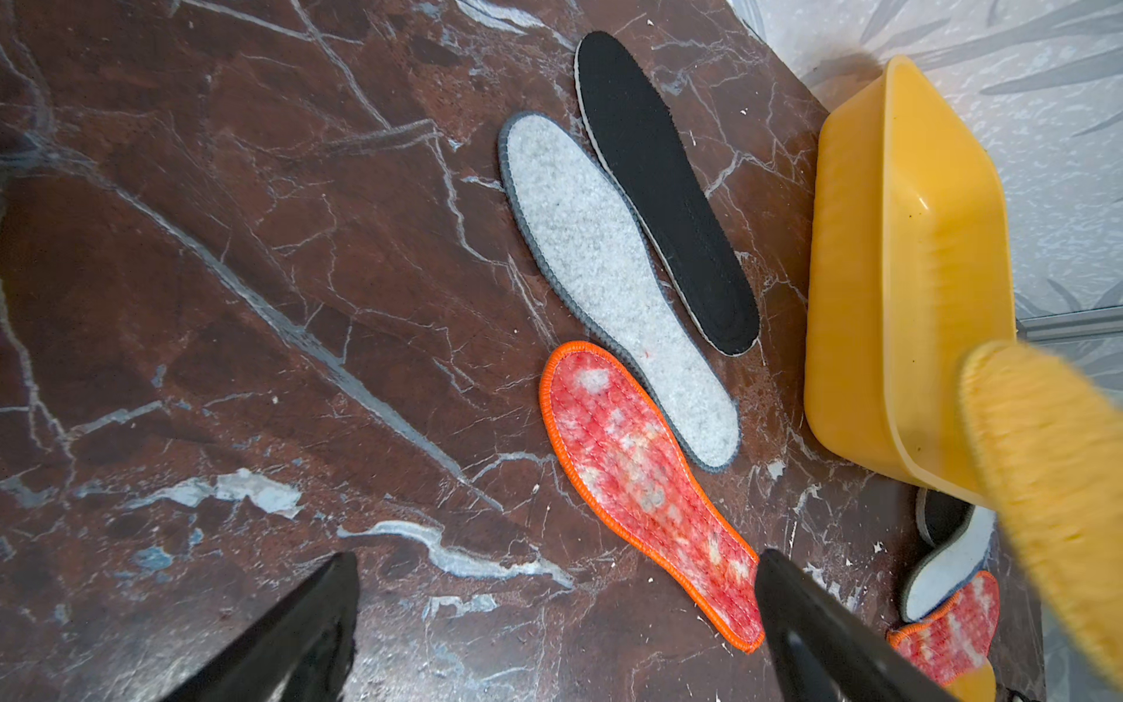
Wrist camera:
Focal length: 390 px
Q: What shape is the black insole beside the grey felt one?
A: It is long and narrow with rounded ends, like the sole of a foot.
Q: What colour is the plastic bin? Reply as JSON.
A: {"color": "yellow"}
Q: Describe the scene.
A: Several shoe insoles lie on a dark, marble-patterned surface next to a plastic bin. A blurry insole is close to the camera at the right, and more insoles are visible at the lower right. Dark gripper fingers show along the bottom edge.
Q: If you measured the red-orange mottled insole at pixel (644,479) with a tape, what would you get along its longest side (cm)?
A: around 23.8 cm
